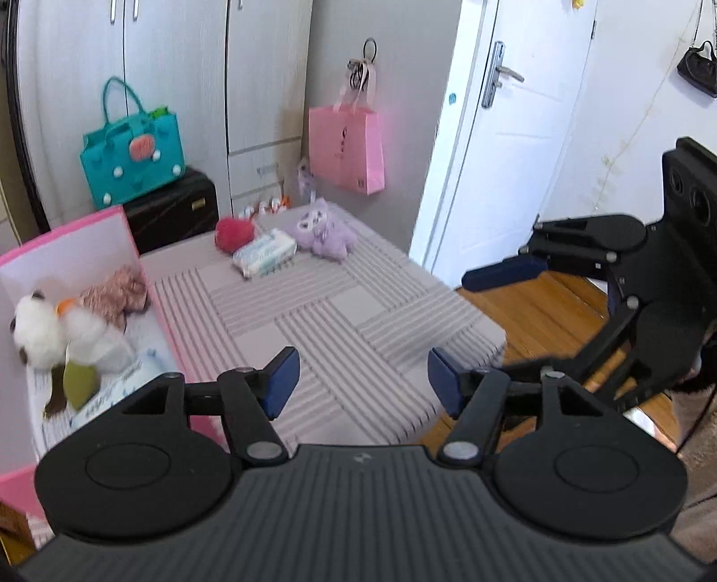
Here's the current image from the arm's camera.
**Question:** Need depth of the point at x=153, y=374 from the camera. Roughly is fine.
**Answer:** 10 in

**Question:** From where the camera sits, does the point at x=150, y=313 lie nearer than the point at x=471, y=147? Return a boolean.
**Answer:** true

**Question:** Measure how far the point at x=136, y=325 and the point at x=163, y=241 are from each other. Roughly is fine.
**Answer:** 25 in

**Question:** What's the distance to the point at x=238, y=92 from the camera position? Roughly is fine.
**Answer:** 39 in

